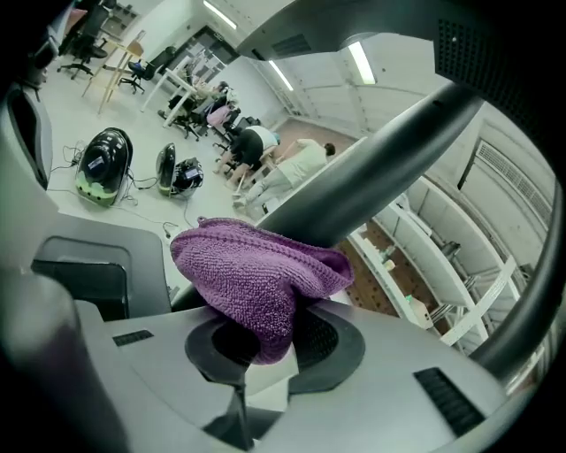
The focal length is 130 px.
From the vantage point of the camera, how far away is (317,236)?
3.69 inches

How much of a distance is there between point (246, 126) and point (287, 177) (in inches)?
99.04

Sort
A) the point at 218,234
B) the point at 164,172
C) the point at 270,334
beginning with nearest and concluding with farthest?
the point at 270,334, the point at 218,234, the point at 164,172

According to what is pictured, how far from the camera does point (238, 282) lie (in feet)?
0.238

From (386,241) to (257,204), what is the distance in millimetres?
1834

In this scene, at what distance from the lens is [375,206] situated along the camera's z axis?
83mm

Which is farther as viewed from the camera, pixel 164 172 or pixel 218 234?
pixel 164 172

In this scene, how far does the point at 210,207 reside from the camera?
1446mm

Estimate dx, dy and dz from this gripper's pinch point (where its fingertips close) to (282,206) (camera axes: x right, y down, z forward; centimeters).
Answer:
(0.9, -7.0, 0.4)

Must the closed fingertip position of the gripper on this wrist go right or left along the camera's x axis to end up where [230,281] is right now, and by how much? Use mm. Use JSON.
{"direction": "left", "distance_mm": 22}

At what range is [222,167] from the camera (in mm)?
2342

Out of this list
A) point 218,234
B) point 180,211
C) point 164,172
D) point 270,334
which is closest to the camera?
point 270,334

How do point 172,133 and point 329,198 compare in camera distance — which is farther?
point 172,133

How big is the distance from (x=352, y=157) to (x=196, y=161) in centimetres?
137.7

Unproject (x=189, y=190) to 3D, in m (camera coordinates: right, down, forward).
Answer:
(-0.795, -0.322, 1.040)

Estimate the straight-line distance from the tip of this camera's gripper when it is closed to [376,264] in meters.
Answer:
1.086

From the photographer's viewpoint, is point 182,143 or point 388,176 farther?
point 182,143

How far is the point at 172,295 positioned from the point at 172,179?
87.4 centimetres

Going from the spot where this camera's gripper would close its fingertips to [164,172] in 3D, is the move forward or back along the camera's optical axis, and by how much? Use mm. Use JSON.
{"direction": "forward", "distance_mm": 711}

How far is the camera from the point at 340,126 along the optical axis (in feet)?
9.110

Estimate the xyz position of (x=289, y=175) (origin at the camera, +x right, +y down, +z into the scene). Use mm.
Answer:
(139, -705, 1771)

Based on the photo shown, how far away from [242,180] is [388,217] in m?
2.138

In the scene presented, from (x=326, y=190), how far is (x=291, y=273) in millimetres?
63

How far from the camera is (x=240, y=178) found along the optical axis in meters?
2.186

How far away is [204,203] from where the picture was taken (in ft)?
4.588

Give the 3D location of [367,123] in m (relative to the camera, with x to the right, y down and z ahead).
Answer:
(1.873, -2.207, 2.131)

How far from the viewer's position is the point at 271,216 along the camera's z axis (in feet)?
0.368
